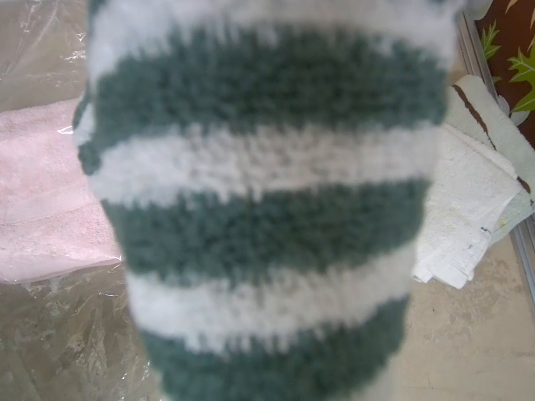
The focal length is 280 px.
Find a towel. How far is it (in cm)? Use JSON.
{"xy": [34, 217], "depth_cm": 32.3}
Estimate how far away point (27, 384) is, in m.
0.30
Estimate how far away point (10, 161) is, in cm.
32.8
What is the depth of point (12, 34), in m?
0.42
